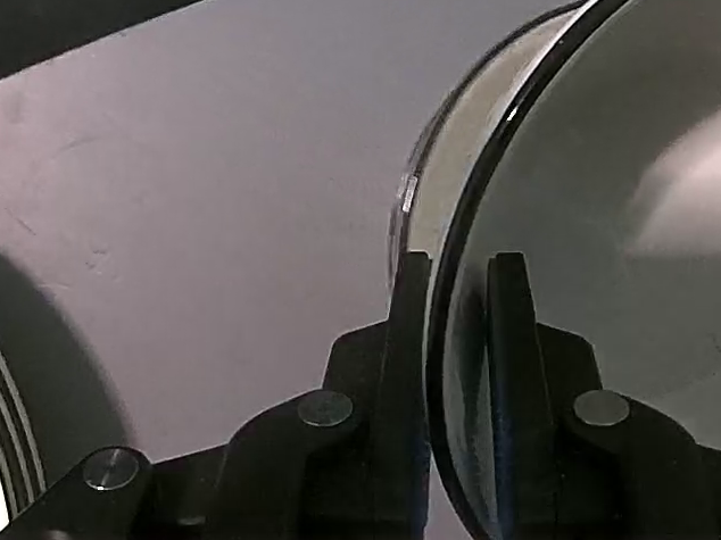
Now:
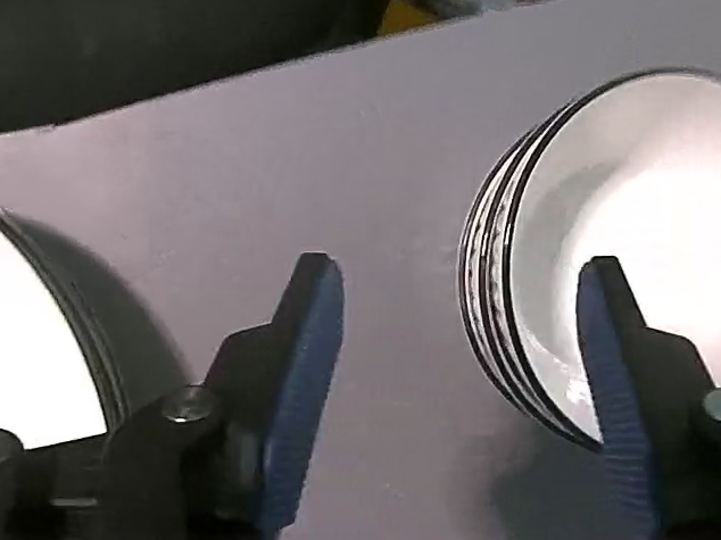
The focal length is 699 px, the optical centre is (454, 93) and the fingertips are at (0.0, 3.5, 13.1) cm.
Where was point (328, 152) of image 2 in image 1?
[241, 105]
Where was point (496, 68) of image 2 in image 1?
out of view
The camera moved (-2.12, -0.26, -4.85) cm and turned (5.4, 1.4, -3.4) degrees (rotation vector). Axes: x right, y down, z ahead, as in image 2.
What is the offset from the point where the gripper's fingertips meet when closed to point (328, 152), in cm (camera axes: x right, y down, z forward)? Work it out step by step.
In image 1: (241, 105)
Lens distortion: small
Without the rotation = (241, 105) rotated by (-5.4, -1.4, 3.4) degrees = (219, 158)
Disparity in x = 219 - 328 = -109 px
Pixels from centre = 219 - 454 = -235 px
Depth = (focal length · move right - pixels from centre · move ahead) / disparity = (699 · (-2.12) - (-235) · (-4.85)) / (-109) = (-1481.88 - 1139.75) / (-109) = -2621.63 / (-109) = 24.1 cm
Right of the camera = (x - centre x) · depth / focal length = (328 - 454) · 24.1 / 699 = -4.3 cm
Down from the camera = (y - centre y) · depth / focal length = (152 - 93) · 24.1 / 699 = 2.0 cm
From the fingertips = (right, down, depth) - fingertips = (-4.3, 2.0, 24.1) - (0.0, 3.5, 13.1) = (-4.3, -1.5, 11.0) cm
Between the fingers? no
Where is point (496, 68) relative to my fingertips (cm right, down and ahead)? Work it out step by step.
In image 1: out of view, so can't triangulate
Estimated depth ≈ 26.0 cm
Right of the camera = (x - centre x) · depth / focal length = (496 - 454) · 26.0 / 699 = 1.6 cm
Down from the camera = (y - centre y) · depth / focal length = (68 - 93) · 26.0 / 699 = -0.9 cm
From the fingertips = (right, down, depth) - fingertips = (1.6, -0.9, 26.0) - (0.0, 3.5, 13.1) = (1.6, -4.4, 12.9) cm
Between the fingers? no
